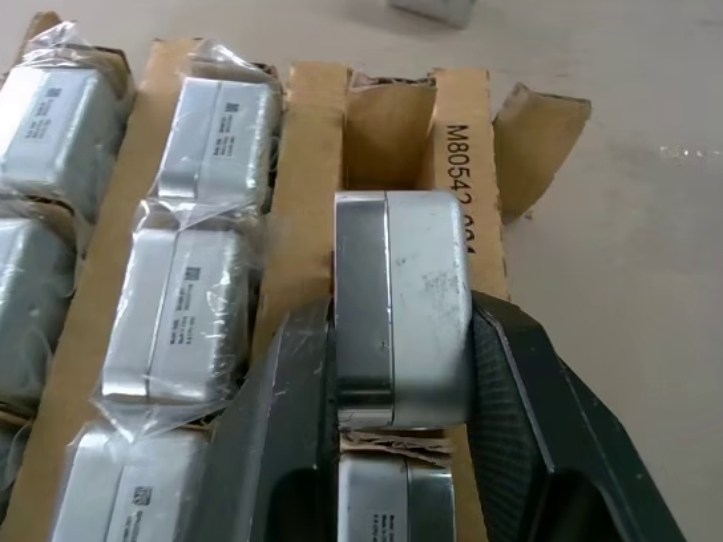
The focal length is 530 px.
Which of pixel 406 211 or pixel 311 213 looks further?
pixel 311 213

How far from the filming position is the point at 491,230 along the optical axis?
129mm

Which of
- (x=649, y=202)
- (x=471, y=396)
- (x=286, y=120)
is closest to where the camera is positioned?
(x=471, y=396)

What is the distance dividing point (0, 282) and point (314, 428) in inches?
3.14

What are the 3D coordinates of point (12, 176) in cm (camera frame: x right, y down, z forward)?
(-7.5, -2.1, 11.0)

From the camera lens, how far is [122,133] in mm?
135

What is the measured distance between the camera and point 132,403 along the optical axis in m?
0.093

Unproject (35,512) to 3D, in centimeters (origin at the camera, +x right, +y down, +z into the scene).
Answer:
(-6.0, 4.5, 9.4)

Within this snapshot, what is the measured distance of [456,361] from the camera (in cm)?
8.3

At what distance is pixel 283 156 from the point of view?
0.420 ft

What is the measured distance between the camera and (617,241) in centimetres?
17.2

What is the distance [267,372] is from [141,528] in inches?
1.54

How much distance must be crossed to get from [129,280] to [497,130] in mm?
104

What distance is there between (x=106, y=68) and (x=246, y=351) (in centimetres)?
8.5

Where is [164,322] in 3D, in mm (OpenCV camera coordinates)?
(-38, 10, 99)

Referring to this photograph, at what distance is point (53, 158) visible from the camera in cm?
11.5

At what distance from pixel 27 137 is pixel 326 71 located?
2.97 inches

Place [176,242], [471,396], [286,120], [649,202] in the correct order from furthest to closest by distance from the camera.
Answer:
[649,202]
[286,120]
[176,242]
[471,396]

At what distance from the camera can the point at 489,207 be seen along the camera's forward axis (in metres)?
0.132

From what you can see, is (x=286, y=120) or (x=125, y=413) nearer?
(x=125, y=413)

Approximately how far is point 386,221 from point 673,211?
0.133 meters

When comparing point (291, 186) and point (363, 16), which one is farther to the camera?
point (363, 16)

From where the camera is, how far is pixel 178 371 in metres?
0.096
